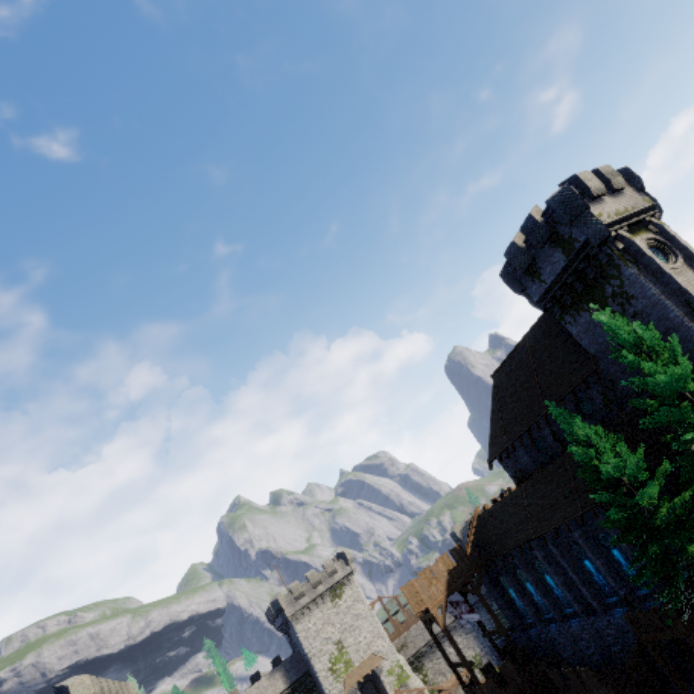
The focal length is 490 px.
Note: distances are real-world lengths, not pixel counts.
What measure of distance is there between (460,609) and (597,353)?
22.8 meters

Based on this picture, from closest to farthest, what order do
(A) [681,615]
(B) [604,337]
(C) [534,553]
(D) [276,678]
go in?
(A) [681,615] < (B) [604,337] < (C) [534,553] < (D) [276,678]

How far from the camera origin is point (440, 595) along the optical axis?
123 ft

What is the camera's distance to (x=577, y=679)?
2922cm

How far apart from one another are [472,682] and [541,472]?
57.0 ft

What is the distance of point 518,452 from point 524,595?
11468 millimetres

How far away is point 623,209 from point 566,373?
10719mm

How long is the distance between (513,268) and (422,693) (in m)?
56.9

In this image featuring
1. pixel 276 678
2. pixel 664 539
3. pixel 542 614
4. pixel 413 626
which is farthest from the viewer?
pixel 413 626

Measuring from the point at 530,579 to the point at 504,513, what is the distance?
4.80 m

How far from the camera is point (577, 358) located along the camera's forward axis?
1163 inches

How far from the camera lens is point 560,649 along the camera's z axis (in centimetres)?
3562

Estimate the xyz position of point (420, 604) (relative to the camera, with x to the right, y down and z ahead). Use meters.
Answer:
(6.16, 20.55, 39.83)

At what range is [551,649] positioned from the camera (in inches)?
1448

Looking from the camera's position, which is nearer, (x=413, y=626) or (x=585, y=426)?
(x=585, y=426)

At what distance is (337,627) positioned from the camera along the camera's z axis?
65.7 meters

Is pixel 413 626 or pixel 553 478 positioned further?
pixel 413 626

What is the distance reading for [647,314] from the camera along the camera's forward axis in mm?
24271

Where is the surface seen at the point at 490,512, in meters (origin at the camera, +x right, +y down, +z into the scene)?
(12.25, 13.75, 40.56)

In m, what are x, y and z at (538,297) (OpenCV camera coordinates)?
(12.11, -3.14, 29.37)

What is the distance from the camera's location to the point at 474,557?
129ft

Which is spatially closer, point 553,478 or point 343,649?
point 553,478

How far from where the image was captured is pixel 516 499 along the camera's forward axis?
36598 mm
